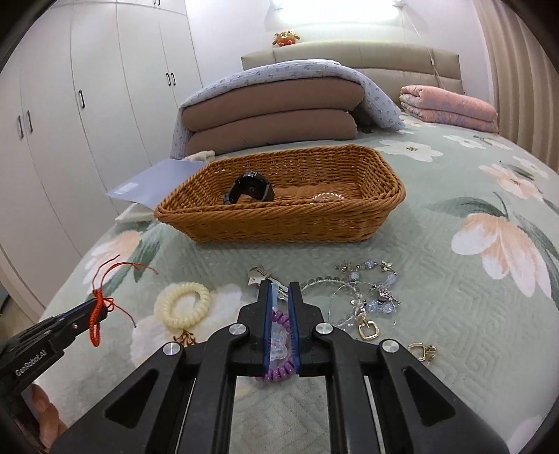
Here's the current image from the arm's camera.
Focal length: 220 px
Which of these is closer to the viewer: the spot at <112, 319> or the spot at <152, 87>? Tell me briefly.
=> The spot at <112, 319> is the nearer one.
what is distance of the spot at <244, 356> to the camera
Answer in cm. Tell me briefly.
=> The spot at <244, 356> sits about 6.6 cm away.
Need depth of the spot at <111, 236> from the camera. Answer in cm. Tell me briefly.
=> Close to 36.6 cm.
Is the distance from the camera to the spot at <180, 116> greater than the distance to the spot at <413, 86>?
=> No
